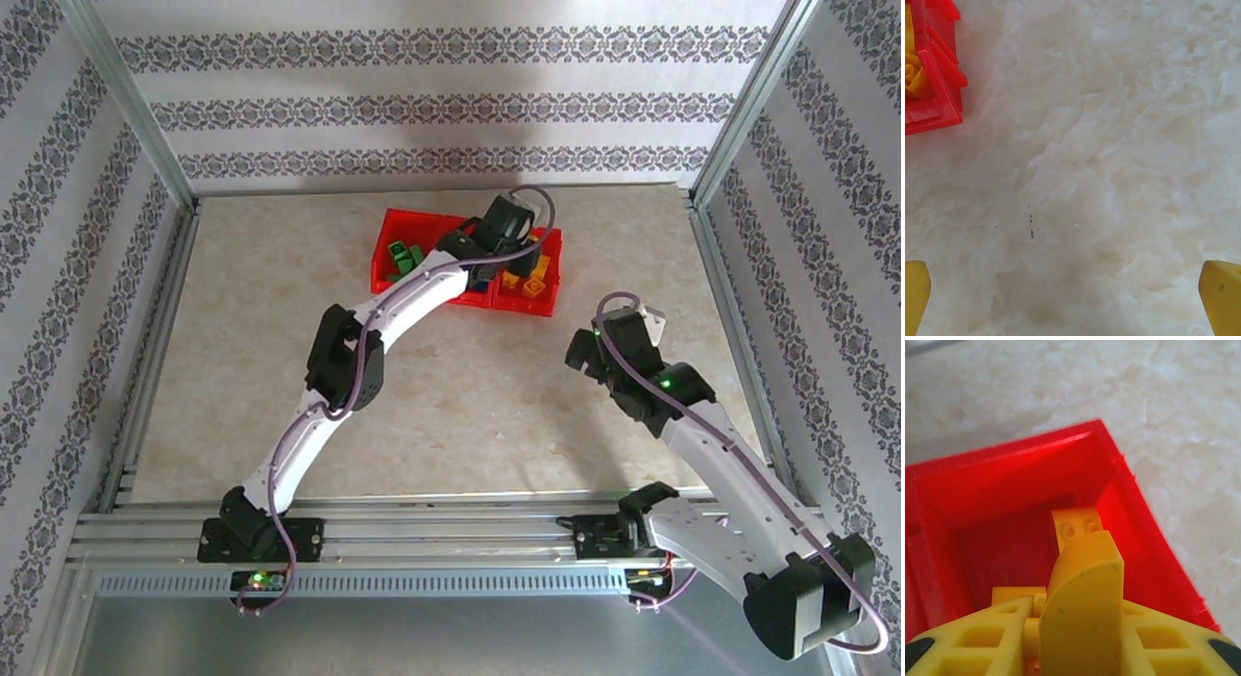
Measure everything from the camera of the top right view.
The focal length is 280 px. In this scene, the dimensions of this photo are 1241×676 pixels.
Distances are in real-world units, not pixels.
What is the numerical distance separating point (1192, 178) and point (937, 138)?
0.811ft

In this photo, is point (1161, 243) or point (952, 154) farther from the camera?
point (952, 154)

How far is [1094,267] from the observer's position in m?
0.228

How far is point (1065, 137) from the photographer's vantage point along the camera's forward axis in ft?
0.857

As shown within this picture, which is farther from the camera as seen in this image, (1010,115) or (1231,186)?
(1010,115)

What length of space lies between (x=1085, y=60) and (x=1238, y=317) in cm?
25.6

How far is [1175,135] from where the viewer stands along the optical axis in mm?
250

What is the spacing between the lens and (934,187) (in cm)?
26.3

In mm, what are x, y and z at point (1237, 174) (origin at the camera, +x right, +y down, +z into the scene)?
(138, 6, 235)

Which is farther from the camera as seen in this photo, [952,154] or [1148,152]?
[952,154]

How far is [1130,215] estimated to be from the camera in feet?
0.774

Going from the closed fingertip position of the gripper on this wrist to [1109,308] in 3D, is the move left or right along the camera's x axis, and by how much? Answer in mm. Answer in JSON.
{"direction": "right", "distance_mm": 31}

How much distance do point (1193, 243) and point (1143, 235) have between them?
0.130 feet

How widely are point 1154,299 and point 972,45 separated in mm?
309

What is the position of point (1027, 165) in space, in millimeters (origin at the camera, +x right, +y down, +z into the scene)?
(-43, -2, 258)

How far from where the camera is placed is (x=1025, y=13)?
0.305 meters

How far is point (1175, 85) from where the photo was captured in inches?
10.33

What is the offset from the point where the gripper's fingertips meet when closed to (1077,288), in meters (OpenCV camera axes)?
(0.006, 0.063, 0.132)

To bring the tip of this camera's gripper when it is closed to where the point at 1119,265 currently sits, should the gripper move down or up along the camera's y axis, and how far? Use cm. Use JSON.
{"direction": "down", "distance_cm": 4.4}

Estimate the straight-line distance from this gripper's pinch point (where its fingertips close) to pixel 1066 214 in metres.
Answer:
0.149

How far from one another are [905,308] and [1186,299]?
202mm

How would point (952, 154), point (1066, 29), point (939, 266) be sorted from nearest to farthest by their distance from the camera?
1. point (939, 266)
2. point (952, 154)
3. point (1066, 29)

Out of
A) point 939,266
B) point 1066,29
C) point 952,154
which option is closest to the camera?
point 939,266

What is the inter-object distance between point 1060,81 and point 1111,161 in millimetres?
99

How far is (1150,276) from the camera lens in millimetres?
222

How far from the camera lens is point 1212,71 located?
262 millimetres

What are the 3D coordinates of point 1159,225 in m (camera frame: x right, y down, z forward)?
(0.072, 0.048, 0.231)
